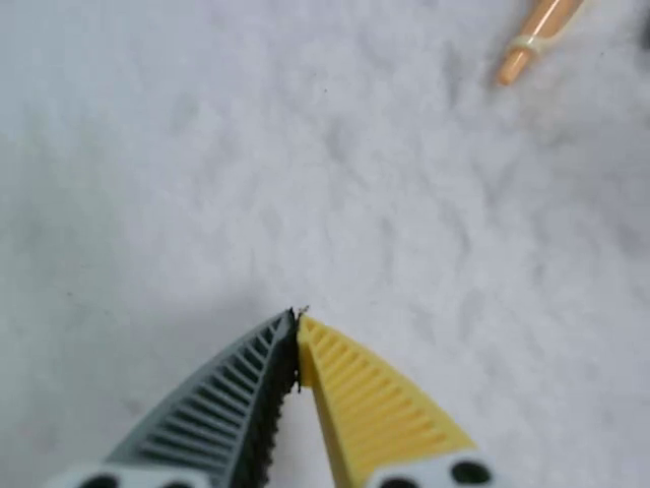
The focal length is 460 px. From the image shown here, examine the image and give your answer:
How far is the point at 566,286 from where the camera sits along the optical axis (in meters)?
0.14

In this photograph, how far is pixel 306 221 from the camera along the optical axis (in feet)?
0.52

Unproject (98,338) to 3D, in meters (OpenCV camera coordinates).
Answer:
(-0.078, 0.032, 0.156)

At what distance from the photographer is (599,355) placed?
140 millimetres

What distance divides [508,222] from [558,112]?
43mm

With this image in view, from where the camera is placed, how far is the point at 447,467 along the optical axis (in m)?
0.08

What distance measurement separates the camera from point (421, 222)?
0.15 metres

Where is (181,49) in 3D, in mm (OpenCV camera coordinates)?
(-56, -75, 178)

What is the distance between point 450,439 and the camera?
86mm

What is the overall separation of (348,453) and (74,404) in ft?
0.37

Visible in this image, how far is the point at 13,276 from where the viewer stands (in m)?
0.16

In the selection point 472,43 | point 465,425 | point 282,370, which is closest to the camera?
point 282,370

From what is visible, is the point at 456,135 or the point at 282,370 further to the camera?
the point at 456,135

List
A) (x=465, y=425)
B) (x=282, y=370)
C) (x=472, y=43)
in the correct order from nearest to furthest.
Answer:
(x=282, y=370) → (x=465, y=425) → (x=472, y=43)

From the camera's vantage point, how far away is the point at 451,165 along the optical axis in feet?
0.52

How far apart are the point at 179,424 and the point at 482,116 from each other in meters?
0.14

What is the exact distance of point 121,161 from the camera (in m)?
0.17

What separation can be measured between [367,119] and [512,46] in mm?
53

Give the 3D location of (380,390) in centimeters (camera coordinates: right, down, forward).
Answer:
(1.2, 3.2, 10.0)

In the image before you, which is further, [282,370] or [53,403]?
[53,403]

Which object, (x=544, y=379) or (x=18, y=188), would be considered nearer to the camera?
(x=544, y=379)

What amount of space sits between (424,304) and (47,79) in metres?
0.17

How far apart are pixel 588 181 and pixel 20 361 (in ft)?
0.66
